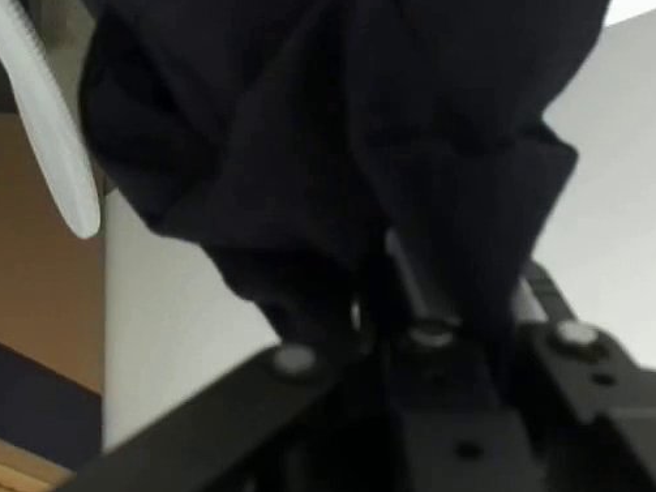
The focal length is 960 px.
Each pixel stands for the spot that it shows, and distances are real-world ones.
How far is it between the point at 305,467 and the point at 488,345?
0.036 meters

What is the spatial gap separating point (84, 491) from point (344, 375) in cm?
3.8

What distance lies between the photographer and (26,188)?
161.6cm

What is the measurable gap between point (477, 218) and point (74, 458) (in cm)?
134.0

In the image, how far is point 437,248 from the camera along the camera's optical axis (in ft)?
0.475

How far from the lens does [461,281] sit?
14.6 cm

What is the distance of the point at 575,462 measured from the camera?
119 millimetres

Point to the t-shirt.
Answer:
(330, 3)

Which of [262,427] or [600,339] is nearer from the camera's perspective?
[262,427]

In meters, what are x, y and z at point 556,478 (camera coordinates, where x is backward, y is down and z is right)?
(-0.126, 0.029, 0.029)

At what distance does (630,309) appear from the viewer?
105.4 cm

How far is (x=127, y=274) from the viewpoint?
1.689 m

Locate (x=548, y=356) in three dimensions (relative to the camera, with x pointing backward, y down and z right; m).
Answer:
(-0.130, 0.015, 0.029)

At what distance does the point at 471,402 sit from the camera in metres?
0.113

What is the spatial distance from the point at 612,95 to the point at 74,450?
88.5cm

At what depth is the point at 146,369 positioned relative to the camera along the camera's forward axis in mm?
1530
